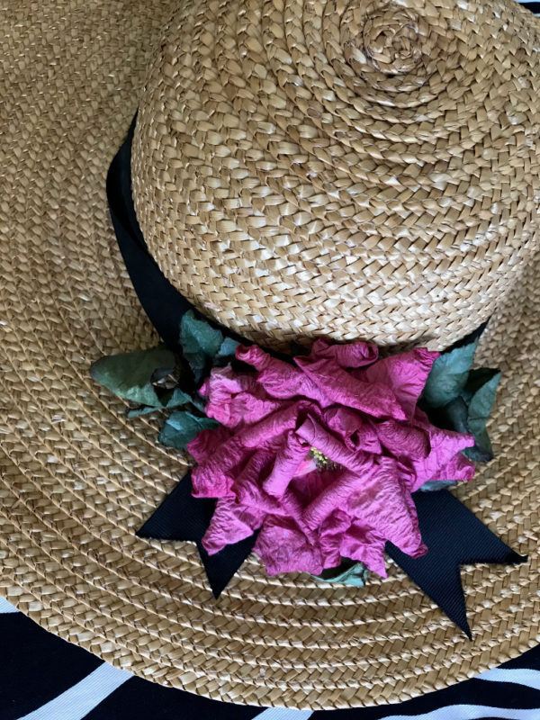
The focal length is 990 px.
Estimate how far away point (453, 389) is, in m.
0.443
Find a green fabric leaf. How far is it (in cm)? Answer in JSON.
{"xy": [481, 411], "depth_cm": 45.0}
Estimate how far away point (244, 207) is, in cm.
40.3
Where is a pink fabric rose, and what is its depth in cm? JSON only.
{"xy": [320, 455], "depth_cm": 42.1}
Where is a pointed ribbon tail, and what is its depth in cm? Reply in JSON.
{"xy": [449, 551], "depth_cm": 45.6}
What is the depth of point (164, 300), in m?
0.447
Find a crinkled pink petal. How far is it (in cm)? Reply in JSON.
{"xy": [351, 389], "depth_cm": 39.9}
